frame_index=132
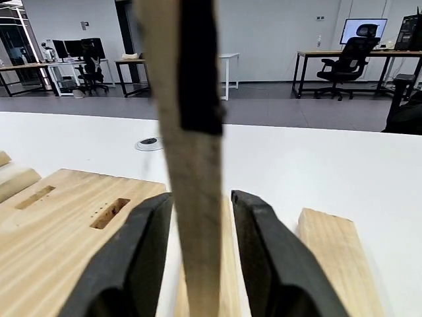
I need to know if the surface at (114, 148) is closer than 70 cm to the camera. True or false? true
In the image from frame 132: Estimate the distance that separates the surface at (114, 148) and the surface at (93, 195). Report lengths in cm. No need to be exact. About 18 cm, straight-line.
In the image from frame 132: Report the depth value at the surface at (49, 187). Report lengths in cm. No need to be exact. Approximately 20 cm.
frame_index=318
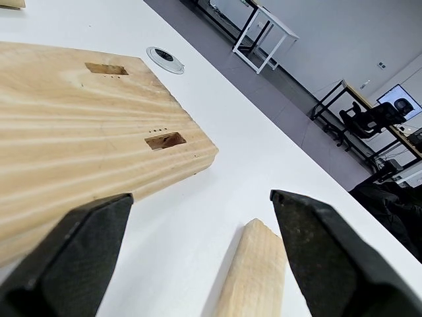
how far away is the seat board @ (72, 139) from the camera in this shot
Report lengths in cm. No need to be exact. Looks like 13 cm.
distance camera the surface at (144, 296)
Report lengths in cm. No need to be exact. Maybe 13 cm.
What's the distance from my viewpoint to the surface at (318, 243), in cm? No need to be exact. Maybe 6 cm.
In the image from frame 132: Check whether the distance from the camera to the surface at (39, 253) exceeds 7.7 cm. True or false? true
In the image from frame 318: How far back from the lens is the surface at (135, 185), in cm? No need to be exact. Looks like 13 cm.
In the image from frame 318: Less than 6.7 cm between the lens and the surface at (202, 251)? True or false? false
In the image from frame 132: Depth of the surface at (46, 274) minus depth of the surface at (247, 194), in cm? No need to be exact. Roughly 3 cm farther from the camera.
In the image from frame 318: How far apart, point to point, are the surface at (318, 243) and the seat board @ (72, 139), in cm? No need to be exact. I'd say 14 cm.
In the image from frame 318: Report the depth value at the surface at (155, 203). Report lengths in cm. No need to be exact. Around 17 cm.
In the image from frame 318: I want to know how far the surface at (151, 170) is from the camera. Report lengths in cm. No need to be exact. 14 cm.
